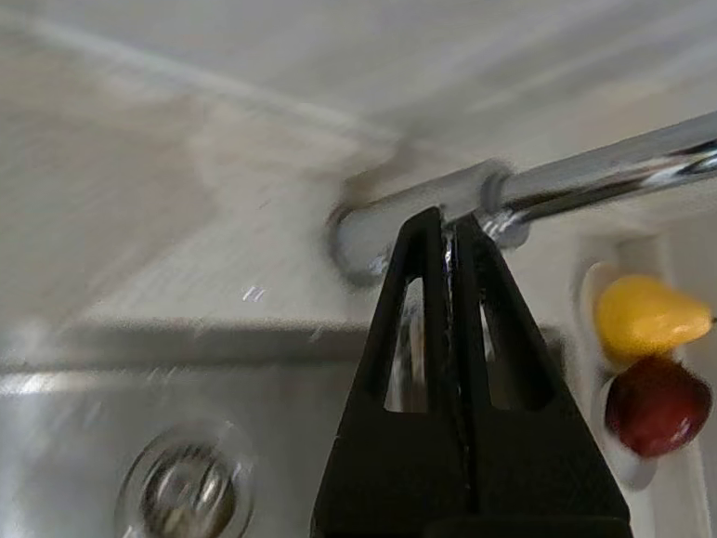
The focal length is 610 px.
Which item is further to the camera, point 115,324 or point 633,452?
point 633,452

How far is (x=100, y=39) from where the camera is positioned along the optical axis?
0.781 ft

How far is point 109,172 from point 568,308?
41.7 centimetres

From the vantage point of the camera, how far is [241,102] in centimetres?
28.6

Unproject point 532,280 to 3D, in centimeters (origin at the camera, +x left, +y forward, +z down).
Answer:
(-15.0, 51.1, 0.9)

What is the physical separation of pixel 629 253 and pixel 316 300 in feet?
1.382

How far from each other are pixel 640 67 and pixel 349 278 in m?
0.195

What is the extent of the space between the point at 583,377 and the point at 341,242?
30.3 centimetres

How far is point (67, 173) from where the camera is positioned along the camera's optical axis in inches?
10.54

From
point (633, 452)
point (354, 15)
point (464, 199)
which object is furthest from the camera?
point (633, 452)

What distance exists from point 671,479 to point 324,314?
1.428ft

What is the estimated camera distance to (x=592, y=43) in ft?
0.854

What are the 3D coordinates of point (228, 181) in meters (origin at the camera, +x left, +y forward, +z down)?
(0.069, 0.323, -0.047)

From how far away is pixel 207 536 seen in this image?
0.507m

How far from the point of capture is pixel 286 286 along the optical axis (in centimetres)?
33.7

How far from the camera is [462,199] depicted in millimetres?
320

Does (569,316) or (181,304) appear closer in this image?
(181,304)

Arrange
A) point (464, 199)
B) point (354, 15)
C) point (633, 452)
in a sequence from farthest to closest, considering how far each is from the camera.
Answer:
point (633, 452)
point (464, 199)
point (354, 15)

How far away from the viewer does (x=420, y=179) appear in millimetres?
390

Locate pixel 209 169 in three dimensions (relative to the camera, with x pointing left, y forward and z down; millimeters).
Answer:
(77, 317, -52)

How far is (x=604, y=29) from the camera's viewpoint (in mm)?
249

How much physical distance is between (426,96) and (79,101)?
0.160 metres

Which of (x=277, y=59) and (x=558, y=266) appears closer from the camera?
(x=277, y=59)
